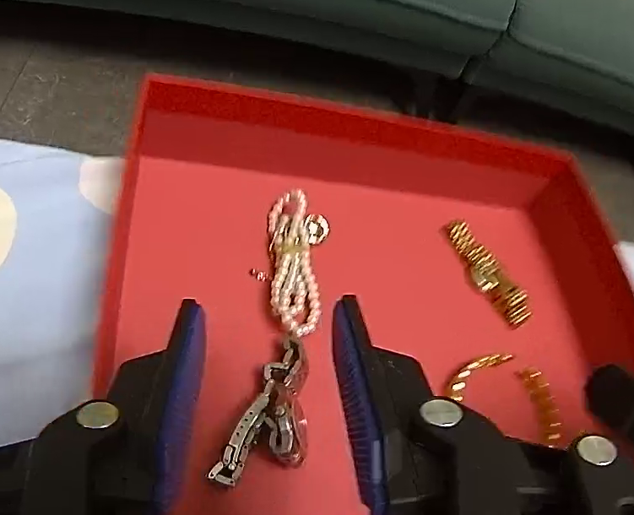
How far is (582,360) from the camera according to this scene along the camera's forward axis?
256mm

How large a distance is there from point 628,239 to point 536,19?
57.5cm

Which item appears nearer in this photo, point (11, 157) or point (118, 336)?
point (118, 336)

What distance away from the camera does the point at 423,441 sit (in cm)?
7.7

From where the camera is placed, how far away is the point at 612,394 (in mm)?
143

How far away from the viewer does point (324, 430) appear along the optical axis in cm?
19.6

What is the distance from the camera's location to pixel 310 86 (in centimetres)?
96.5

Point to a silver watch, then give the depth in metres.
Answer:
(265, 422), 0.181 metres

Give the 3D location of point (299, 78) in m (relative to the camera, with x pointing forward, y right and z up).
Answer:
(0.971, -0.032, 0.344)

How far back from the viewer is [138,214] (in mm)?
220

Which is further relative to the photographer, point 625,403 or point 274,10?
point 274,10

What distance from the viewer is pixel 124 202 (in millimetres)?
176

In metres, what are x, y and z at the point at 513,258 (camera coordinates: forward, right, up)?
(0.283, 0.112, -0.003)

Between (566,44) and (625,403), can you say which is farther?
(566,44)

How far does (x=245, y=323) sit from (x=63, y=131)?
0.663m

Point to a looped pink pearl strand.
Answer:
(296, 274)

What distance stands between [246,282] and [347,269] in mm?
49

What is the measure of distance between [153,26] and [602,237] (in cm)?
94.4

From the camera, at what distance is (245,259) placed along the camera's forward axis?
227 millimetres
